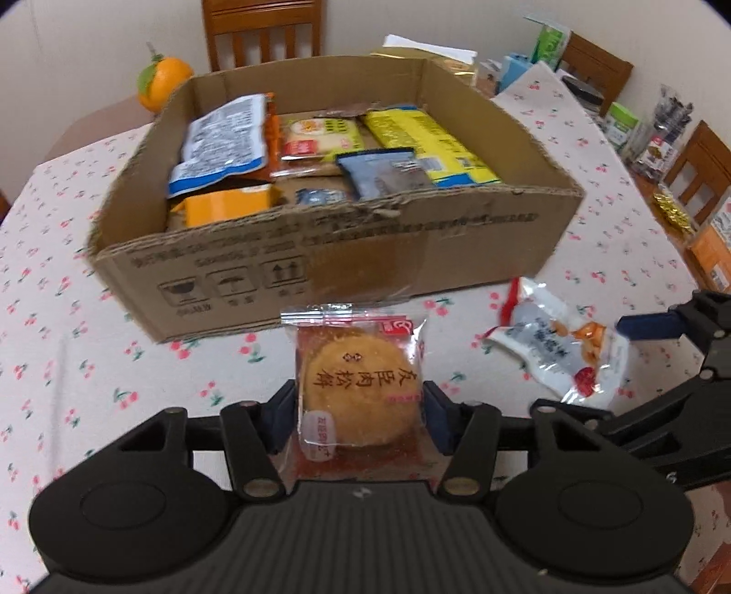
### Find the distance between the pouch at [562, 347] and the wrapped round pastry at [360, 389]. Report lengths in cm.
12.5

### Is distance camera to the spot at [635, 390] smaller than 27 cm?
yes

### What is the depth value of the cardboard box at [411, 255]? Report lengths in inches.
6.4

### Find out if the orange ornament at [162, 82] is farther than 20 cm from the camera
yes

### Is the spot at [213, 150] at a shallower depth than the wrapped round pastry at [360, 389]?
no

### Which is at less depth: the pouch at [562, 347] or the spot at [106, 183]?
pouch at [562, 347]

